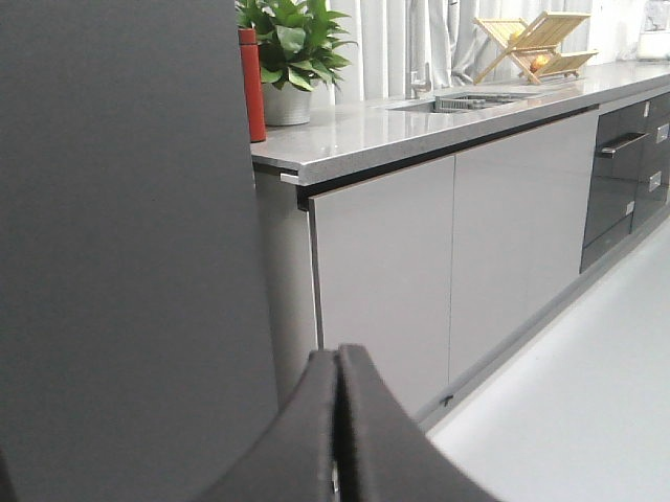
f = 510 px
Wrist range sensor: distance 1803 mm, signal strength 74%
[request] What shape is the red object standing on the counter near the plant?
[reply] It is a tall, narrow cylinder.
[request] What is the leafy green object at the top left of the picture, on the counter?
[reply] A potted plant
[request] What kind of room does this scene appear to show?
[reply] Kitchen
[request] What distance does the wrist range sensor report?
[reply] 1803 mm
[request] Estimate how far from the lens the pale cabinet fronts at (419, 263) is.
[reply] That's 1245 mm.
